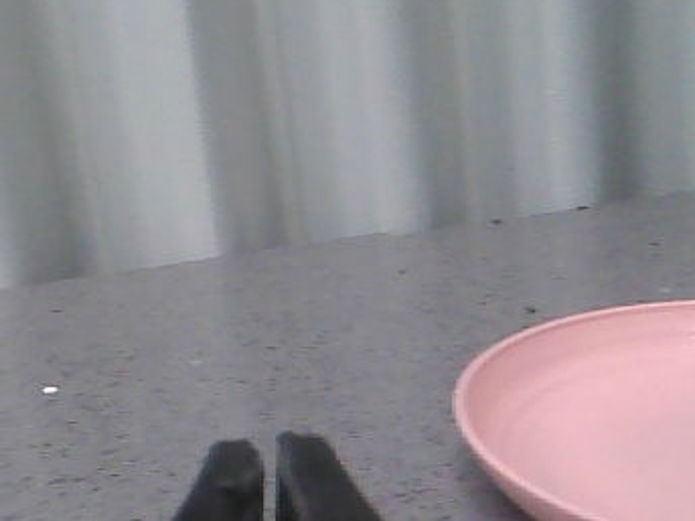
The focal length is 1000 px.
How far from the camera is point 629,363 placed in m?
0.427

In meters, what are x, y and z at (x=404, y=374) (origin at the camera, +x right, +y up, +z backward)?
(0.026, -0.053, -0.470)

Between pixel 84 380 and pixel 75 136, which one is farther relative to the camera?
pixel 75 136

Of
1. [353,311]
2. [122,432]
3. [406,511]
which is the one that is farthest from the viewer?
[353,311]

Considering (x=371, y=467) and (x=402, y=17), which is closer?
(x=371, y=467)

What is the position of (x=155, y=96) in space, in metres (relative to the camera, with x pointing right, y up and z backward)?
(-0.134, 0.114, -0.688)

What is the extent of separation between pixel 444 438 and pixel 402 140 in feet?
1.198

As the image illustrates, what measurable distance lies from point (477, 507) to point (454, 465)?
3.2cm

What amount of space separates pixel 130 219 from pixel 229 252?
0.248 ft

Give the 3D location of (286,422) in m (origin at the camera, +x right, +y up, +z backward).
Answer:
(-0.026, -0.070, -0.428)

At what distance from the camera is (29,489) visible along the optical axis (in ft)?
1.271

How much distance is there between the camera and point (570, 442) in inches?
14.91

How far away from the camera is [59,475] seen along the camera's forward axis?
0.397 meters

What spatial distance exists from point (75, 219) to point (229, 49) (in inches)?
6.42

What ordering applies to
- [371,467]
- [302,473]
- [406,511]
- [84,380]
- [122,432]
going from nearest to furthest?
[302,473] < [406,511] < [371,467] < [122,432] < [84,380]

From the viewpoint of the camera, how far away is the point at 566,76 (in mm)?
737

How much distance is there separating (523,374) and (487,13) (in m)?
0.380

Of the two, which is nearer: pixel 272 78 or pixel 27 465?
pixel 27 465

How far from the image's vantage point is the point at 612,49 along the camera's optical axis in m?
0.737

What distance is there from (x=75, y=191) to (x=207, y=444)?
339 millimetres

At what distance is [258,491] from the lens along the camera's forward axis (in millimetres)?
101

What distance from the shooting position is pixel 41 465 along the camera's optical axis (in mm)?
407

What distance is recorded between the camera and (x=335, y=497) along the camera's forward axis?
0.097 m
